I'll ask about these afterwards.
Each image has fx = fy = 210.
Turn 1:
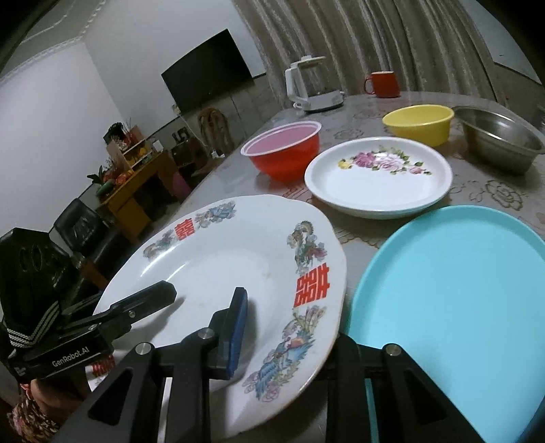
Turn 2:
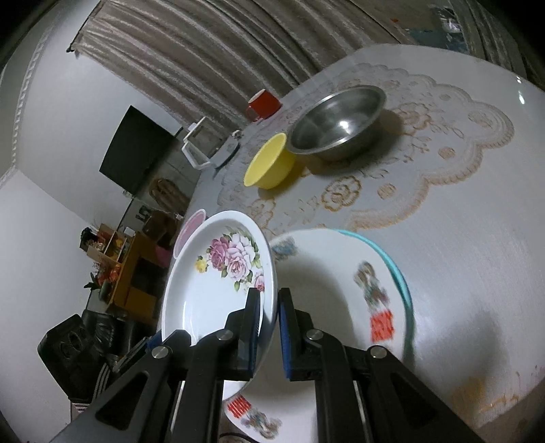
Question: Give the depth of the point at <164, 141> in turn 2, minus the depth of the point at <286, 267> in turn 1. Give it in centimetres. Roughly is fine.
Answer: 169 cm

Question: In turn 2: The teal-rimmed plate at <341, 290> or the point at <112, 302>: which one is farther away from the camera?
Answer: the point at <112, 302>

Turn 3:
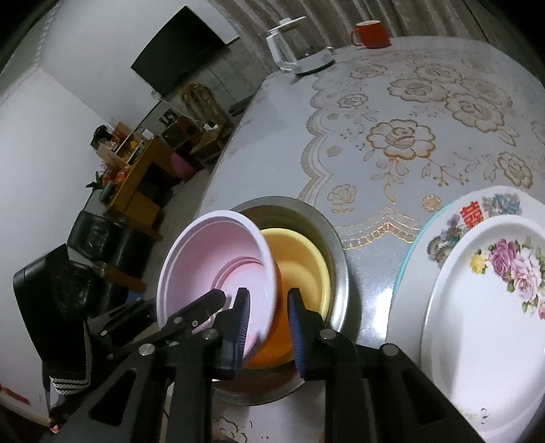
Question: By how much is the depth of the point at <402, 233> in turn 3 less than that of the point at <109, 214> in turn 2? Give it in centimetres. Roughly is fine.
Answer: 231 cm

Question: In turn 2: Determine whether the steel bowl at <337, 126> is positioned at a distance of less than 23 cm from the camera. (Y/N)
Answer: N

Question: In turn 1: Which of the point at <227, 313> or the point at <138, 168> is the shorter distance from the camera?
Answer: the point at <227, 313>

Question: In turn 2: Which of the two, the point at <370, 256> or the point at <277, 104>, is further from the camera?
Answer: the point at <277, 104>

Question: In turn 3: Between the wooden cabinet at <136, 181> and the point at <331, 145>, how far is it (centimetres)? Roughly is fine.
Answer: 263 cm

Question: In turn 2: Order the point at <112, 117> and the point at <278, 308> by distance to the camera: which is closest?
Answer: the point at <278, 308>

